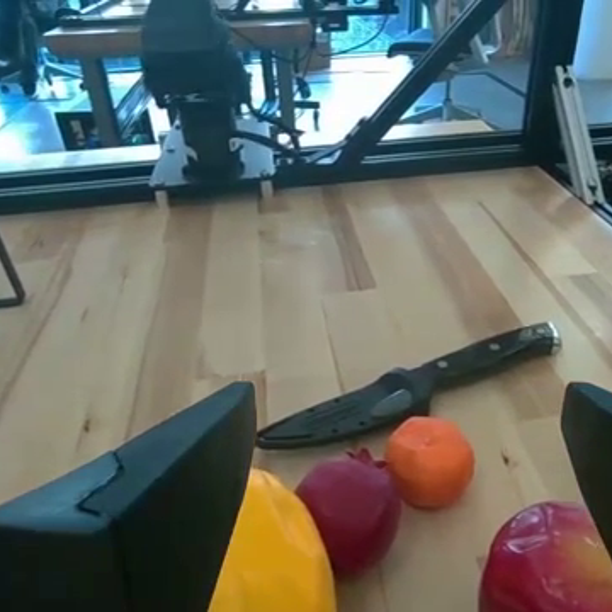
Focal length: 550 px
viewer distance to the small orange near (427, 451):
0.254 m
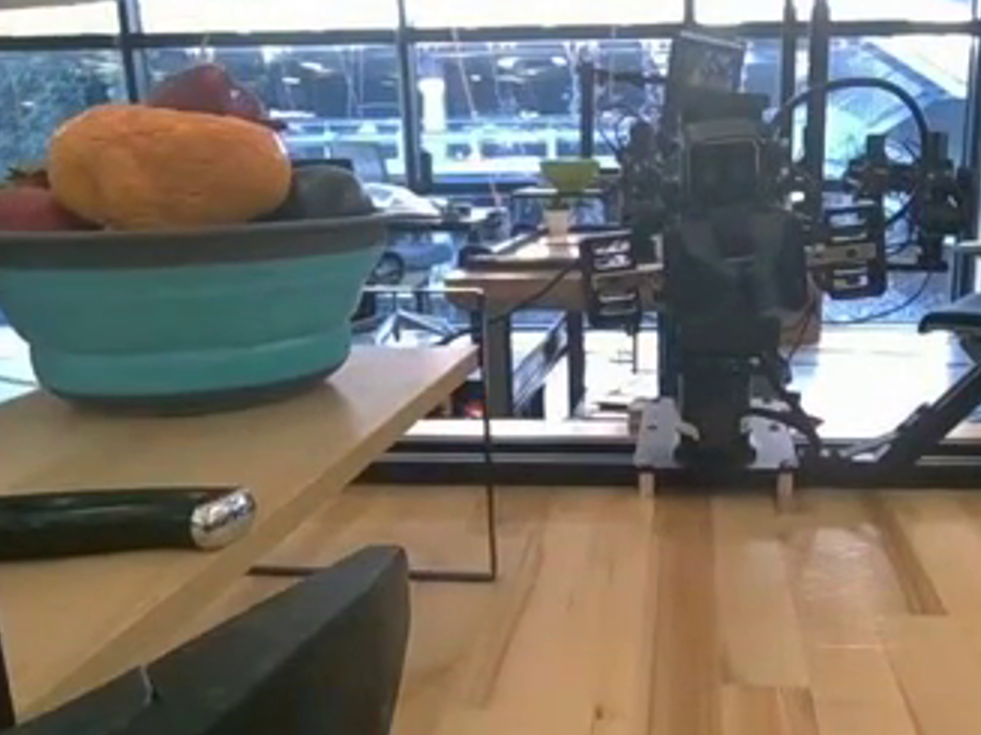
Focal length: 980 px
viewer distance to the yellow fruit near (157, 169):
0.373 m
